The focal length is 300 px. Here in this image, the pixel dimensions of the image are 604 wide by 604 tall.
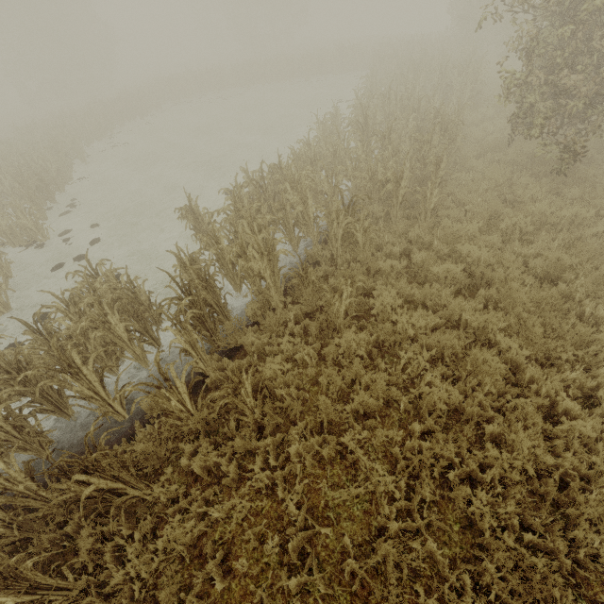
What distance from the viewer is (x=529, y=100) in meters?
7.38

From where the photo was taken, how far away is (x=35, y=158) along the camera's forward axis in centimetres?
1449

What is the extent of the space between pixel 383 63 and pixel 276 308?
22.0 m

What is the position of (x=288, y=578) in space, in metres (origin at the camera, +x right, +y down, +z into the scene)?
(-0.16, 3.19, 3.49)

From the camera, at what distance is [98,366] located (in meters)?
6.47

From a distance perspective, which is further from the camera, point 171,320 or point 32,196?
point 32,196

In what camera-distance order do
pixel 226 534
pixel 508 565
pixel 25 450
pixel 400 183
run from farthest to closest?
pixel 400 183, pixel 25 450, pixel 226 534, pixel 508 565

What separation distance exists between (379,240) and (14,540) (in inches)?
322

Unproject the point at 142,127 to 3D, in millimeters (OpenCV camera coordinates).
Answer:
(-12555, -13666, 23703)

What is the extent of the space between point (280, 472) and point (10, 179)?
16947mm

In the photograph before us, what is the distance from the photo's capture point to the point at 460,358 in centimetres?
490

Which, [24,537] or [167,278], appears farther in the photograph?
[167,278]

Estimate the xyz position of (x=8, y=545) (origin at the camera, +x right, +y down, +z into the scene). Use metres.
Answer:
(-3.74, 3.11, 3.85)

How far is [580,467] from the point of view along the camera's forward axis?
359 cm

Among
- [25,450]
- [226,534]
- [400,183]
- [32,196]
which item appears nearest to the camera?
[226,534]

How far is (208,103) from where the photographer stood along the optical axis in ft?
87.7

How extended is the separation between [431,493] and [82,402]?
6.26m

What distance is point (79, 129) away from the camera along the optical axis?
21.2 m

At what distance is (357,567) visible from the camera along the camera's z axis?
317 centimetres

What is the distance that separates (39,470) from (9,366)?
1.78 metres

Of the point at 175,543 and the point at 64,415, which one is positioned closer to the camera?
the point at 175,543

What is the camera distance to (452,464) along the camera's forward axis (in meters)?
4.03
